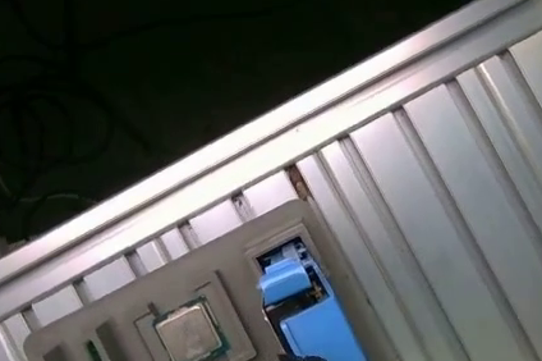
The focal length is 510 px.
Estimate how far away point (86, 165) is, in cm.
117.9
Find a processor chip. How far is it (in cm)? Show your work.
Pixel: (188, 334)
Opposite edges: (165, 348), (214, 323)
Apparent size = √((214 - 165)² + (348 - 323)²) = 55 px
True size ≈ 3.4 cm
Depth = focal length × true size / apparent size = 510 × 3.4 / 55 = 31.5 cm
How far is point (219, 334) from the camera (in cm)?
31.0
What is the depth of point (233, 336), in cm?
31.2
